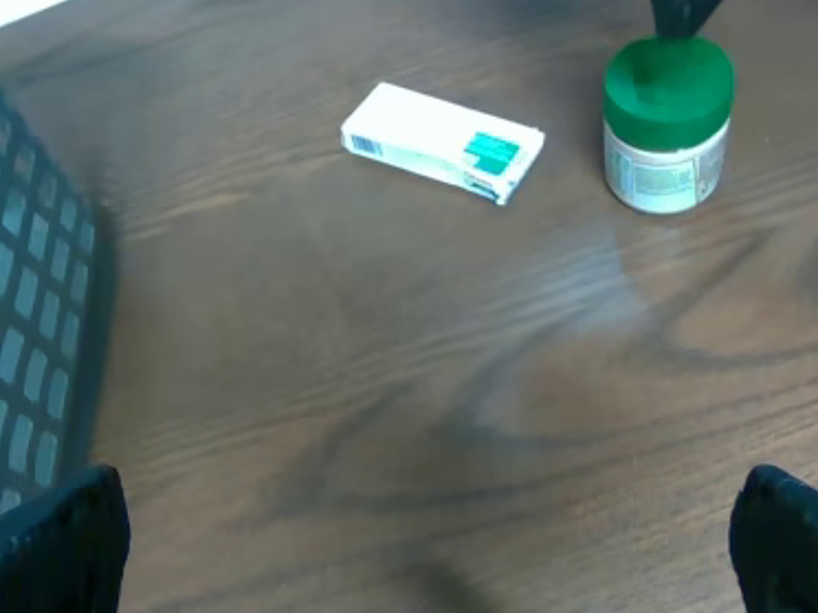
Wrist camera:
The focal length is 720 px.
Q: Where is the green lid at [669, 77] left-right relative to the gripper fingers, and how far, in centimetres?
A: right by 12 centimetres
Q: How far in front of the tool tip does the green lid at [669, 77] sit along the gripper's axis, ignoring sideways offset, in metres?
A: 0.30 metres
